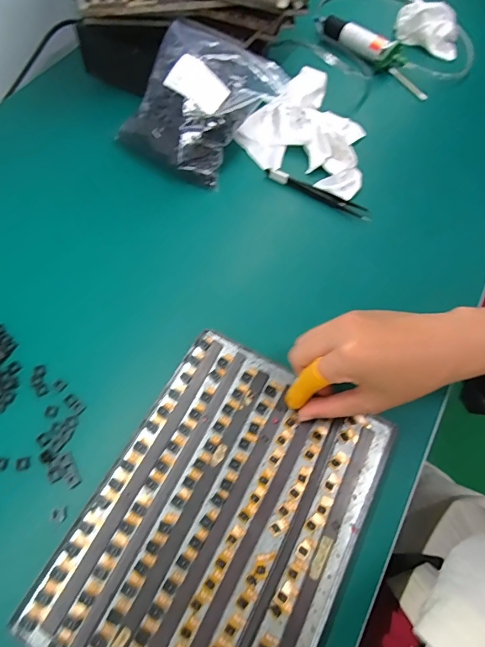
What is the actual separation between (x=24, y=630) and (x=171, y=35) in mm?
545

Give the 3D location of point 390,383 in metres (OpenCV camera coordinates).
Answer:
(0.100, 0.041, 0.274)

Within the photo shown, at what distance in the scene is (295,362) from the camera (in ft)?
1.018

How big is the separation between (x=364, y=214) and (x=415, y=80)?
0.912ft

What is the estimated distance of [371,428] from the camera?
32.8cm

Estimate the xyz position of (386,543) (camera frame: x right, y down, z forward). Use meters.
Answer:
(0.112, 0.170, 0.313)

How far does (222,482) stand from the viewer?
30.6cm

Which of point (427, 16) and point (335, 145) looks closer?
point (335, 145)

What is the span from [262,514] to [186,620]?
0.270 feet

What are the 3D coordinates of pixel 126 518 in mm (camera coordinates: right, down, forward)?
(-84, 142, 292)

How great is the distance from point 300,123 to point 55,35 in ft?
1.139

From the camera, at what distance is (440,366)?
27.4 cm

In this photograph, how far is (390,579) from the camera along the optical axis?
0.320 meters

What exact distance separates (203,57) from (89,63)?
0.564ft

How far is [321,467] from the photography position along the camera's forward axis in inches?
12.35

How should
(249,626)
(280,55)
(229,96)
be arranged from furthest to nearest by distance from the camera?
(280,55) > (229,96) > (249,626)

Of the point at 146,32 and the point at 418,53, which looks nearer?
the point at 146,32

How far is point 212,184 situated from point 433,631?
408 millimetres

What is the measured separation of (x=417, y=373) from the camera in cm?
27.4

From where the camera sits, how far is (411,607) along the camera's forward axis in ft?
0.969

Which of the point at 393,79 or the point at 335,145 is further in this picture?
the point at 393,79

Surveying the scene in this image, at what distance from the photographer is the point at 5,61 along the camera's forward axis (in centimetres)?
52.8

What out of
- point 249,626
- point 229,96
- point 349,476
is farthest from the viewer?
point 229,96
